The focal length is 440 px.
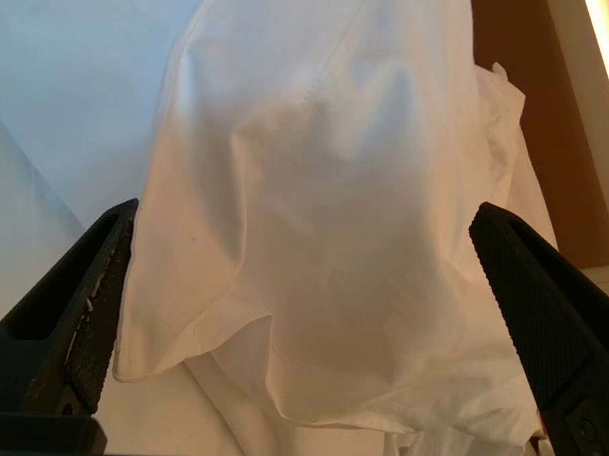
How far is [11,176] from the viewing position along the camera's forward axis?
0.418 feet

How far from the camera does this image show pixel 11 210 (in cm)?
12.4

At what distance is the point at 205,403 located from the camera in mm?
204

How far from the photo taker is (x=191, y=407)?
0.644ft

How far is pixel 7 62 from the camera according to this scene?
13.8 centimetres

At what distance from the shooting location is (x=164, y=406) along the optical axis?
0.182 metres

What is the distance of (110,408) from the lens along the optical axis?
0.522 ft

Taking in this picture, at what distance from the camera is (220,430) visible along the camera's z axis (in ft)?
0.692

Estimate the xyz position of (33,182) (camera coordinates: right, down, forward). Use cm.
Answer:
(-8.7, -1.5, 13.3)

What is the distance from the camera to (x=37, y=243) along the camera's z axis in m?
0.129
